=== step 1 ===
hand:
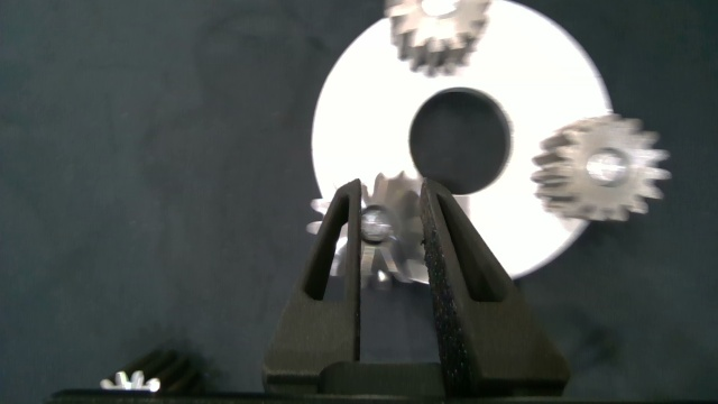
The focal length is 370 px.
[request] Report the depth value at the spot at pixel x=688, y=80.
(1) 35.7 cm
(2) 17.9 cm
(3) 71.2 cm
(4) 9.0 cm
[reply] (2)
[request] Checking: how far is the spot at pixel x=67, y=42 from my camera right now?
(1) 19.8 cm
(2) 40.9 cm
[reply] (1)
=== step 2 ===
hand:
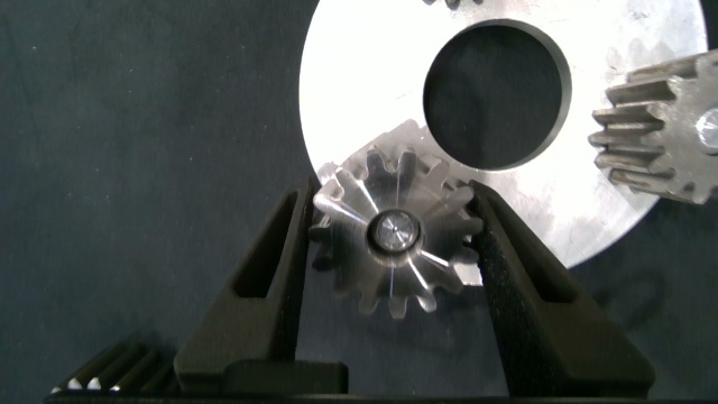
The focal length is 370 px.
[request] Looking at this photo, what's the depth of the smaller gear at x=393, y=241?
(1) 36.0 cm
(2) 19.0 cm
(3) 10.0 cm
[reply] (3)
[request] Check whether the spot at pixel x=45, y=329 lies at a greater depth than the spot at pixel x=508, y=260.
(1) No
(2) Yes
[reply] (2)
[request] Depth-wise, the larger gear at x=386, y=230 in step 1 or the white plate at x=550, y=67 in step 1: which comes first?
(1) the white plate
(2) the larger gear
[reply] (2)
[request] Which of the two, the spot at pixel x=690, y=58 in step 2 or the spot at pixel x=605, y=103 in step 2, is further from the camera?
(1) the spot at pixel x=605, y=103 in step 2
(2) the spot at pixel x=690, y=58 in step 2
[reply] (1)
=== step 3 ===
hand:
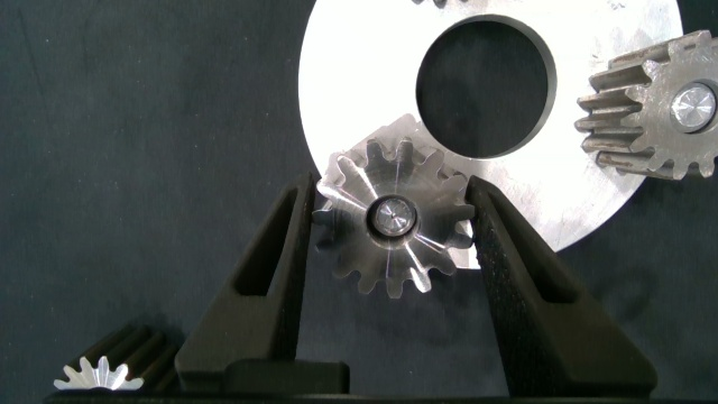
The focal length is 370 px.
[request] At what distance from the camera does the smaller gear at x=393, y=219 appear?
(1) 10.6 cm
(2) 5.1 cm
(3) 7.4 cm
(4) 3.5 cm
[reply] (1)
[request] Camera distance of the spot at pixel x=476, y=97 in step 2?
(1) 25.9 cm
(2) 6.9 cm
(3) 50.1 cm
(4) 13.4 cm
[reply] (4)
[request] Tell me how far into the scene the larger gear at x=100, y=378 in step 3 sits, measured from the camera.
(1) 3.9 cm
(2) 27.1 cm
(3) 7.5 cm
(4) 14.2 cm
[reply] (4)
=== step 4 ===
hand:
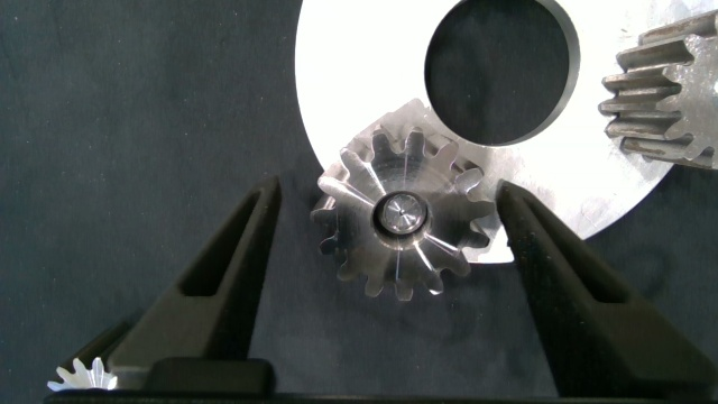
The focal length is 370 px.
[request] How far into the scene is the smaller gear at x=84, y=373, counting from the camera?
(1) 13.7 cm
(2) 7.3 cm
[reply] (1)
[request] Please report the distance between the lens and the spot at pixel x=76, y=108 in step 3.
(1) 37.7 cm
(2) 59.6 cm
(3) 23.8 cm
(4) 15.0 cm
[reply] (4)
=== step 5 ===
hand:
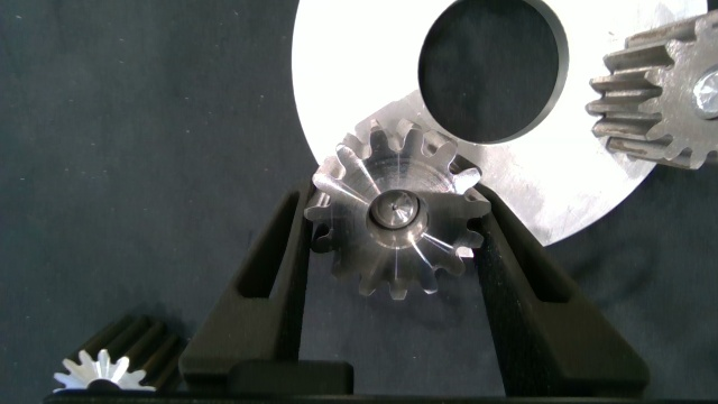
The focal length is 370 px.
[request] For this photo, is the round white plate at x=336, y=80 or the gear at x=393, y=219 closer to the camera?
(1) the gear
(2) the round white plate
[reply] (1)
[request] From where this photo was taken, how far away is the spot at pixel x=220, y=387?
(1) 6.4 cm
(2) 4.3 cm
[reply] (1)
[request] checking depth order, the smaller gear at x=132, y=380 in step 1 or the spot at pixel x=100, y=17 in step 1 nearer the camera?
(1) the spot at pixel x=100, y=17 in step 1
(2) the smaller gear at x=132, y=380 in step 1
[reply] (2)
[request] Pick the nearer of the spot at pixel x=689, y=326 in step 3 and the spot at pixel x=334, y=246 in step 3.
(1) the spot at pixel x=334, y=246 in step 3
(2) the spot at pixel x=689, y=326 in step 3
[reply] (1)
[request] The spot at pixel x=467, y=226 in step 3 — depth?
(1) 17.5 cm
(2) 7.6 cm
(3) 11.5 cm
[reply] (3)
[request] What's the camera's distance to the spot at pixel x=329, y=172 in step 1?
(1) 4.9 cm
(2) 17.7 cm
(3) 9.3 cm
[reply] (2)
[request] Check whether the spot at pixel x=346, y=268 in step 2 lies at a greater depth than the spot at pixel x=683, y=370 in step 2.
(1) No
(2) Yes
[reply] (1)
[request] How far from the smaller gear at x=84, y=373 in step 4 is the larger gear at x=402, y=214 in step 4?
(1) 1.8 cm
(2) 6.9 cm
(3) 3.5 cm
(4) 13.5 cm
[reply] (4)
